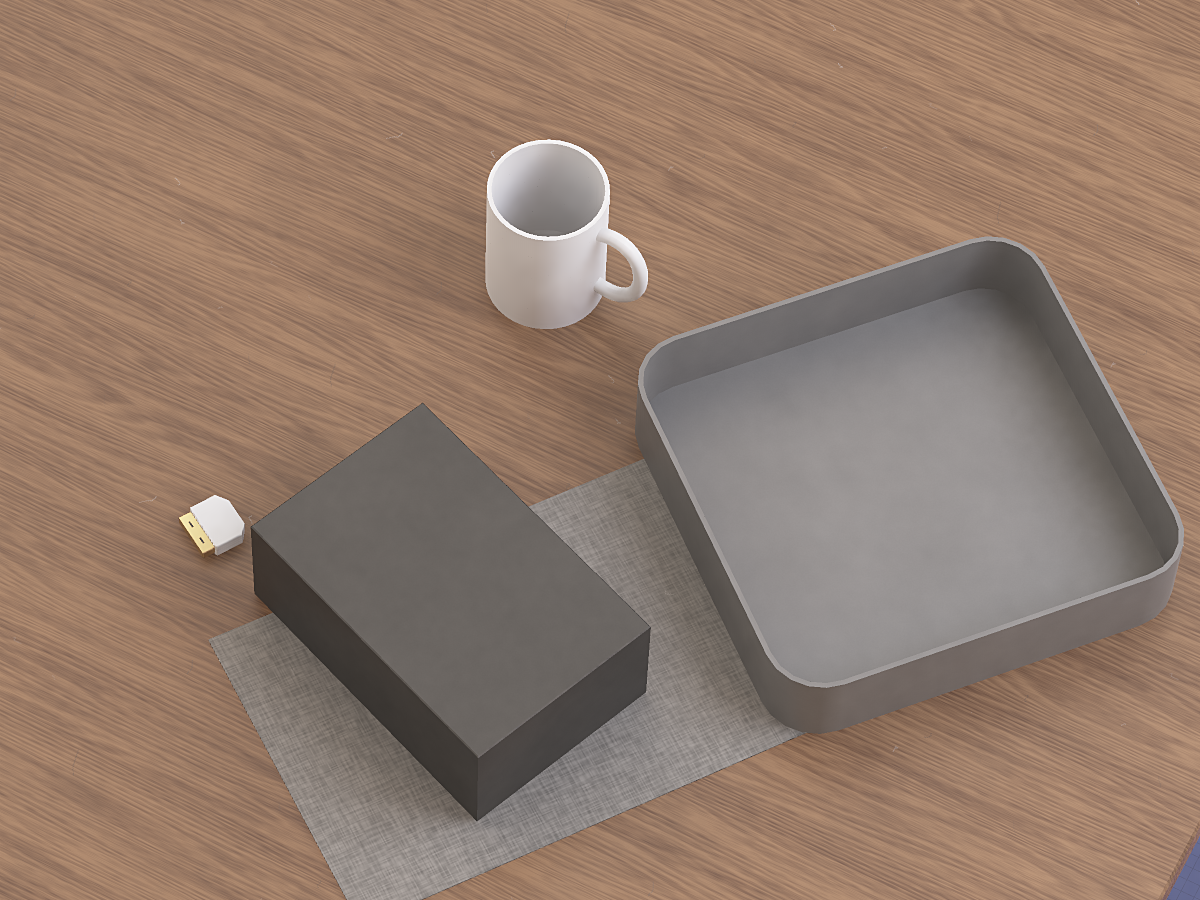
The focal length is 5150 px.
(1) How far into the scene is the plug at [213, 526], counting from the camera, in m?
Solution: 3.33 meters.
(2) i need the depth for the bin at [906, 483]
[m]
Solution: 3.37 meters.
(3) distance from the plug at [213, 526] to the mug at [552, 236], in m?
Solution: 0.32 meters.
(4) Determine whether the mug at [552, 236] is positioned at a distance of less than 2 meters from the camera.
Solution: No.
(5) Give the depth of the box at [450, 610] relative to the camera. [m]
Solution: 3.21 meters.
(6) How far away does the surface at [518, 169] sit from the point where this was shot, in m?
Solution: 3.40 meters.
